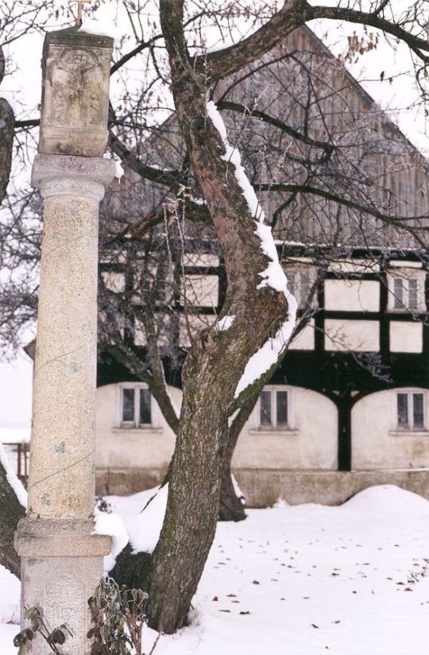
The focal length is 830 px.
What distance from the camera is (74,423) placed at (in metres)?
4.21

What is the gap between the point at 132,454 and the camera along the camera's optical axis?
52.2ft

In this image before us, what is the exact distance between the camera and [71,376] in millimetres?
4246

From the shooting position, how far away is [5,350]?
1580 cm

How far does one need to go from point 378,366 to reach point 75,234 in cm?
1236

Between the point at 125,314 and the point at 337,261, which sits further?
the point at 125,314

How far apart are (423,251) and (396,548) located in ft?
16.8

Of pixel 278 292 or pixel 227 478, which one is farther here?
pixel 227 478

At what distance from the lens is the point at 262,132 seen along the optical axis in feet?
42.0

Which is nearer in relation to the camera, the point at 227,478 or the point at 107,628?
the point at 107,628

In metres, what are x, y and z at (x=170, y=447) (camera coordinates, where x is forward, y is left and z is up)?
(15.90, 0.84, -2.29)

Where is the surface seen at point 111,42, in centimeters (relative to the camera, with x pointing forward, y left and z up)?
(450, 55, 154)

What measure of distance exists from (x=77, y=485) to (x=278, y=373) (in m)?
12.1

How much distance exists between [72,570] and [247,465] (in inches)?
473

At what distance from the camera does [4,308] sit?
1373 cm

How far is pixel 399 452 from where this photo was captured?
16.4 metres

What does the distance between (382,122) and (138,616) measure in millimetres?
11939

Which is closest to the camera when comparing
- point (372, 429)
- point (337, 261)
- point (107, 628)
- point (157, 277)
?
point (107, 628)

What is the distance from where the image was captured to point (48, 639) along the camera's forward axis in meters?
3.99

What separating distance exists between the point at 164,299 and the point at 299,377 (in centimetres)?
379

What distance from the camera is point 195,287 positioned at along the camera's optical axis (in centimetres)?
1548

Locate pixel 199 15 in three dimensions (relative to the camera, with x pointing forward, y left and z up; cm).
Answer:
(745, 13, 278)

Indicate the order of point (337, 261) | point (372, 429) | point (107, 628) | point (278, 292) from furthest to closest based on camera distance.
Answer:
point (372, 429), point (337, 261), point (278, 292), point (107, 628)
